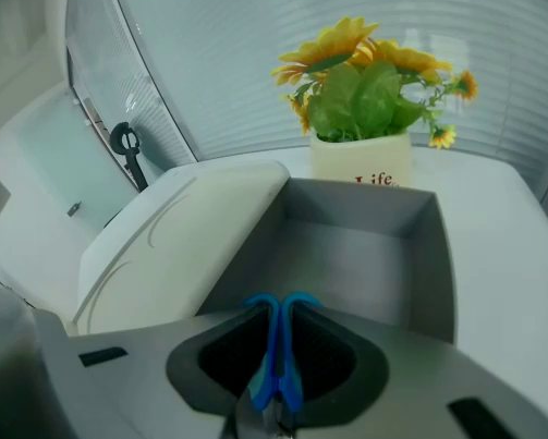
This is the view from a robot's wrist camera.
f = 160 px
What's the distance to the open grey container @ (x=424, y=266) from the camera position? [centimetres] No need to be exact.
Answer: roughly 9 centimetres
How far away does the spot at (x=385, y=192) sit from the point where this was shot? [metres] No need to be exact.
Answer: roughly 0.11 metres
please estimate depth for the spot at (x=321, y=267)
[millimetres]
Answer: roughly 137 millimetres
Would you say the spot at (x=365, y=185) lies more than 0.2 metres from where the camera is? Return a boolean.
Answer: false
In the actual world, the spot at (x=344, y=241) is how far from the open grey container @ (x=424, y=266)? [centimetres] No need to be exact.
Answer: roughly 7 centimetres
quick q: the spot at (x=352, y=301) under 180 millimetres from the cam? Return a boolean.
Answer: true
